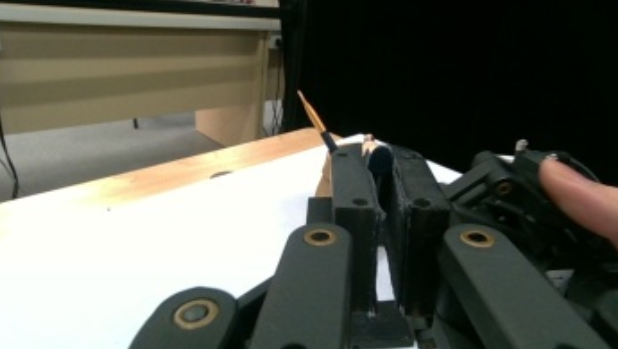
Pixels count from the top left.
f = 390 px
Which is nearer in depth, the surface at column 8, row 296 or the long wooden bench at column 117, row 77?
The surface at column 8, row 296.
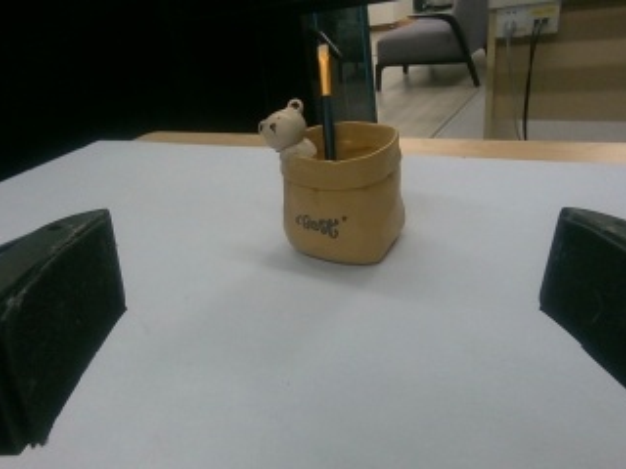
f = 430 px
Which is nearer in depth, the surface at column 268, row 20 or the surface at column 290, row 145?
The surface at column 290, row 145.
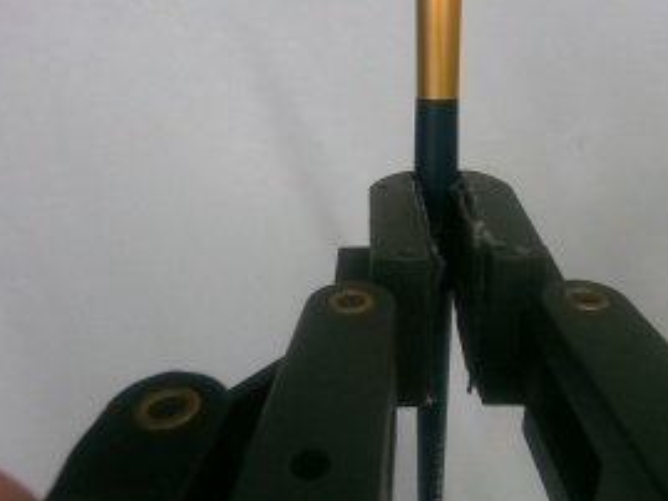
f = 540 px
Which is nearer in depth, the surface at column 358, row 293 or the surface at column 371, row 8?
The surface at column 358, row 293.
